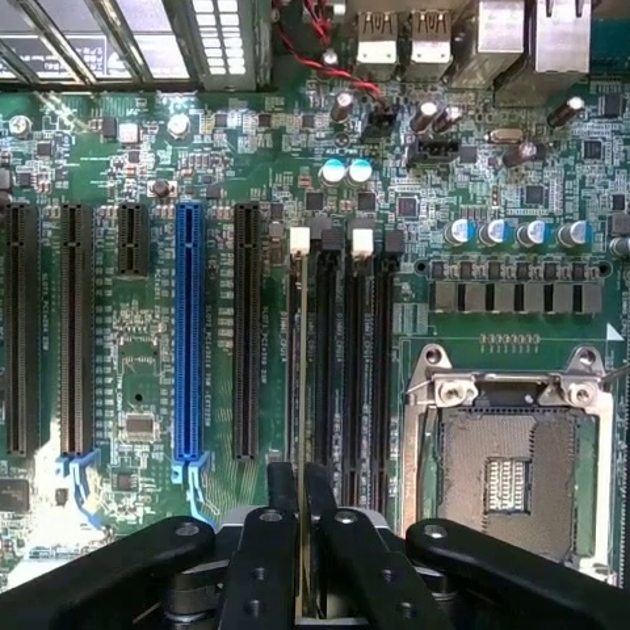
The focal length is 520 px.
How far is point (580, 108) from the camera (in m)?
0.17
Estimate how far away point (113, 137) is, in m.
0.19
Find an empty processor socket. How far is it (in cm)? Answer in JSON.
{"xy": [509, 461], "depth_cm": 18.7}
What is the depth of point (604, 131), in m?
0.18
